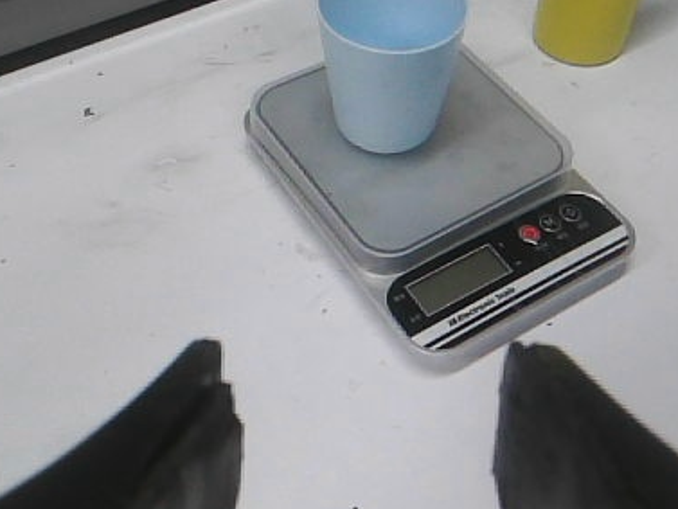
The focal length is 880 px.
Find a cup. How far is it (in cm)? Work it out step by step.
Pixel: (391, 15)
Opposite edges: (326, 56), (455, 56)
Span in pixels = 455 − 326 = 129 px
Physical span ≈ 6.3 cm
Distance from the camera = focal length × physical span ÷ span in pixels = 880 × 6.3 ÷ 129 = 43.0 cm
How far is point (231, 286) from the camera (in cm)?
46.5
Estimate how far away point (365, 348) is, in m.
0.442
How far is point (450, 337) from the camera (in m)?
0.425
